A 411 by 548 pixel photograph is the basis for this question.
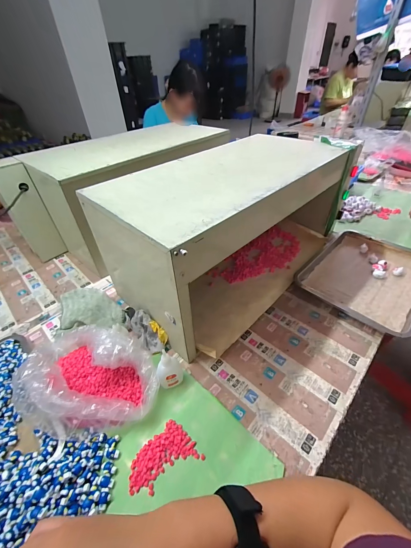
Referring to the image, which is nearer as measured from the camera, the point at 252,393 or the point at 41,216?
the point at 252,393

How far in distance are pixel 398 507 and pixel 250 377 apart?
0.869 metres

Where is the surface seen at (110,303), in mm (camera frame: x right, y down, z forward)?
(-239, 73, 597)

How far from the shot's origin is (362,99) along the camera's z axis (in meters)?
1.489

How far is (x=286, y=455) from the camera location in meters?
0.356

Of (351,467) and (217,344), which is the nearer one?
(217,344)

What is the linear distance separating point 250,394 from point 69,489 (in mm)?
296

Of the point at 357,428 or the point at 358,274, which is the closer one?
the point at 358,274

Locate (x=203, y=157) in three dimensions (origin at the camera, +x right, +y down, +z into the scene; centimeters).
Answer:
(-0.5, -28.1, 57.7)

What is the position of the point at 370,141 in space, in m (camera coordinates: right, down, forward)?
(1.024, -0.820, 1.478)

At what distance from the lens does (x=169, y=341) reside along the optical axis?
501 mm

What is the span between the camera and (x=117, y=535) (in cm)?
18.8

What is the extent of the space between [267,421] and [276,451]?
0.136 ft

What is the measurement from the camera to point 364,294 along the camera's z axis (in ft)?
1.949

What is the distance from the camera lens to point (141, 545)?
0.598ft

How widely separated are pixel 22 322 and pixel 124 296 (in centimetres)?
26.2

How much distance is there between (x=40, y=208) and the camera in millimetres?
726

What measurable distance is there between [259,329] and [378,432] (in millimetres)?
882

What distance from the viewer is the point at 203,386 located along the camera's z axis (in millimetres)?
444

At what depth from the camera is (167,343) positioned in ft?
1.659

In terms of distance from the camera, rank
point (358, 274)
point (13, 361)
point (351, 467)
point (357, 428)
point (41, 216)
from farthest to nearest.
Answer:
point (357, 428) → point (351, 467) → point (41, 216) → point (358, 274) → point (13, 361)

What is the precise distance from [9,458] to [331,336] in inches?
24.12

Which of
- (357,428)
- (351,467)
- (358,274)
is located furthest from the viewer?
(357,428)
